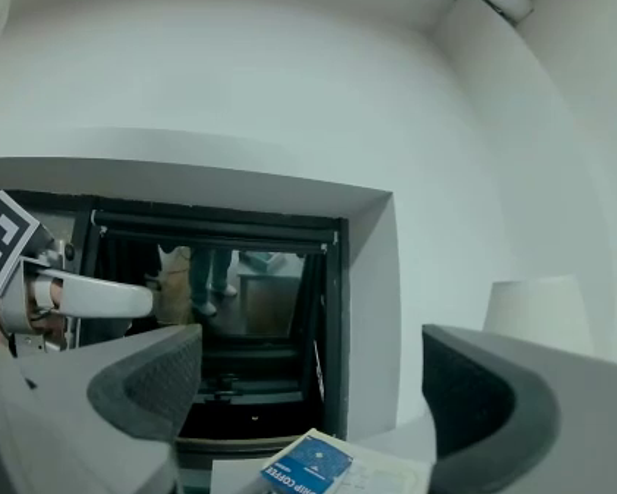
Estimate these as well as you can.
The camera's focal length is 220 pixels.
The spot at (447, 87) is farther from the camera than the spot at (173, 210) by 13.9 centimeters.
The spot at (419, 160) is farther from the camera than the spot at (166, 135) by 20.6 centimeters.
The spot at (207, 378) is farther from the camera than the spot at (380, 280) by 39.5 centimeters.
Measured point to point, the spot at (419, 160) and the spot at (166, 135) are 71.1 centimeters apart.
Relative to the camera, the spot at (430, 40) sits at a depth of 88.0 centimeters.
